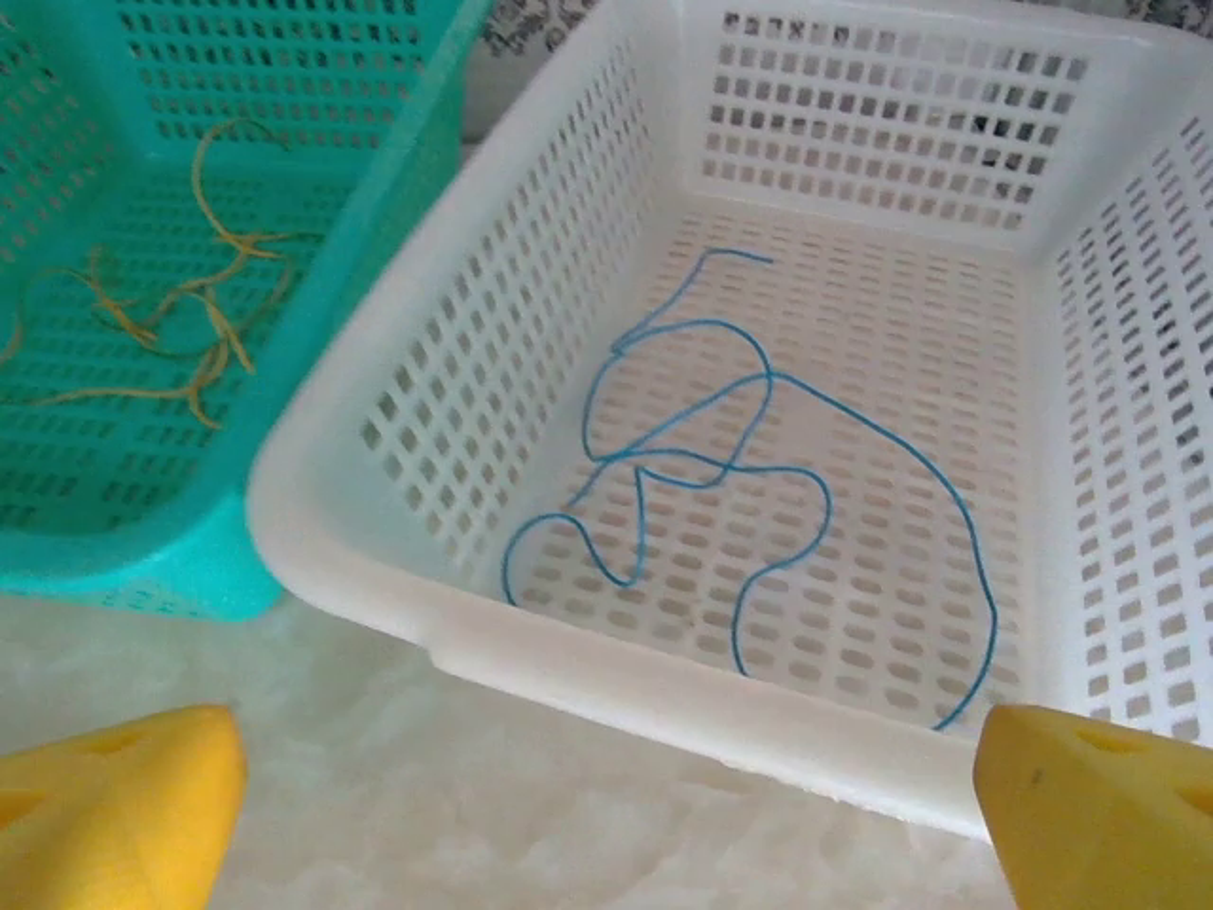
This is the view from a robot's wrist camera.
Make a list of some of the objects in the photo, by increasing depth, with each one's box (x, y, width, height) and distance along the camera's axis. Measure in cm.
- yellow string: [0, 118, 320, 312]; 33.6 cm
- white plastic basket: [250, 0, 963, 836]; 37.5 cm
- green plastic basket: [0, 0, 491, 620]; 41.1 cm

